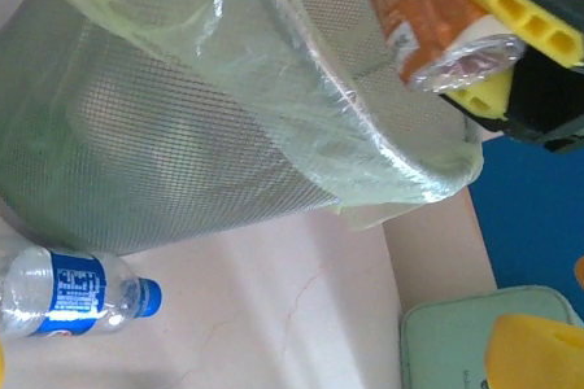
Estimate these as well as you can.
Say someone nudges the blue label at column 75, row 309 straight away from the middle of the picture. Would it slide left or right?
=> Left.
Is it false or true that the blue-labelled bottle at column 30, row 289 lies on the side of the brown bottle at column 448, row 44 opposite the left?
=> False.
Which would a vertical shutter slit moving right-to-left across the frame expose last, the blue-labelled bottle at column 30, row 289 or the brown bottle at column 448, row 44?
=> The blue-labelled bottle.
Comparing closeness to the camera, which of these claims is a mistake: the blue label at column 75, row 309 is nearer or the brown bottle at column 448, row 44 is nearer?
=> The blue label is nearer.
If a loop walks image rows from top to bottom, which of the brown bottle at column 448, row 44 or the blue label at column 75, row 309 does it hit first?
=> The brown bottle.
